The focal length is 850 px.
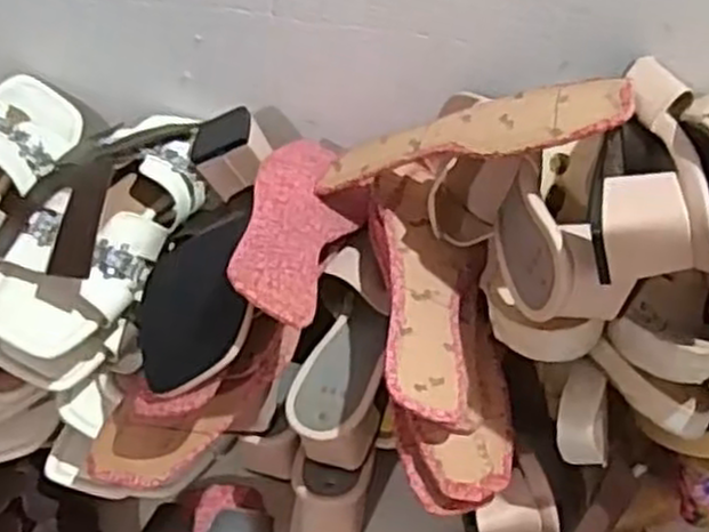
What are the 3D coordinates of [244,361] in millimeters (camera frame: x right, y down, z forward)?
(-70, 64, 566)

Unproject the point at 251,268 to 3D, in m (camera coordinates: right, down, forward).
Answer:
(-0.059, 0.003, 0.514)

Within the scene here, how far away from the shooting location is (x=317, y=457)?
614mm

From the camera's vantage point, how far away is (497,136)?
0.547m

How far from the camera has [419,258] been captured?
23.60 inches

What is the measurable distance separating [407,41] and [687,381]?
0.330 m

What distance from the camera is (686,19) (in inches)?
24.11

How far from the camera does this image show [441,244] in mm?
608

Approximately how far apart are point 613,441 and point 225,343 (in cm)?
30.2

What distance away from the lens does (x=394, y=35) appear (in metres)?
0.660

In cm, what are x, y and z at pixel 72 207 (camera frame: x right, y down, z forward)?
(-18.6, -3.8, 59.5)

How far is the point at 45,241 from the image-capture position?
1.917 ft

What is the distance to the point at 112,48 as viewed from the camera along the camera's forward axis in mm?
702

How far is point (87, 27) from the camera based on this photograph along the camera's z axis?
0.693 meters
